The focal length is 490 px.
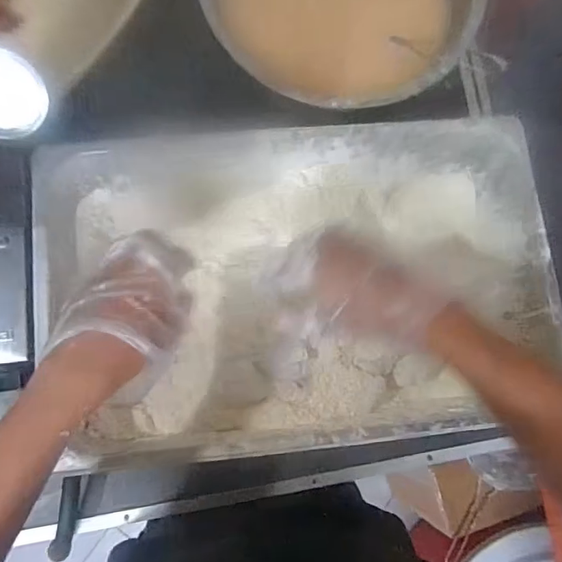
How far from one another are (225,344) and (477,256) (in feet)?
1.093

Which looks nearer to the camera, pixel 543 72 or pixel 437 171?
pixel 437 171

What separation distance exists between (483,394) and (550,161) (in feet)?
1.773

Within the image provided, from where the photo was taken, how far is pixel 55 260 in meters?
0.510

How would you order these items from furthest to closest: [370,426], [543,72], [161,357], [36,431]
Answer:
[543,72]
[370,426]
[161,357]
[36,431]

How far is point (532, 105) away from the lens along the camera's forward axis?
0.744 meters

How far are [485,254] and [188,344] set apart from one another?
37.6cm

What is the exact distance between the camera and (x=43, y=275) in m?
0.483

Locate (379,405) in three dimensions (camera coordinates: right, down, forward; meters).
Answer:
(0.117, 0.151, 0.574)

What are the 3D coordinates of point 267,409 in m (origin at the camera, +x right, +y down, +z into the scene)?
(-0.014, 0.139, 0.514)

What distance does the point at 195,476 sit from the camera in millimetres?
595

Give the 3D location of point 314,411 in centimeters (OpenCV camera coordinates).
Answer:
(3.5, 14.1, 51.5)

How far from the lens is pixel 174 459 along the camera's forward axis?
1.746ft

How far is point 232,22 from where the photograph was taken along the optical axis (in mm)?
618

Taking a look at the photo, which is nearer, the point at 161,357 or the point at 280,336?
the point at 161,357

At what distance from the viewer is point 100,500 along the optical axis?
1.881 ft

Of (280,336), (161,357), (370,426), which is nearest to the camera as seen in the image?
(161,357)

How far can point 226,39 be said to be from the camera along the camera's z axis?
61.6 centimetres

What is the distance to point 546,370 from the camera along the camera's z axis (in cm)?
33.0

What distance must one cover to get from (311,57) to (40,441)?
1.756 ft

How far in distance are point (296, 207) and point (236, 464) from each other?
327 millimetres

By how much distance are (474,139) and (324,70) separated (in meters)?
0.208

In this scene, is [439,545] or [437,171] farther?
[439,545]
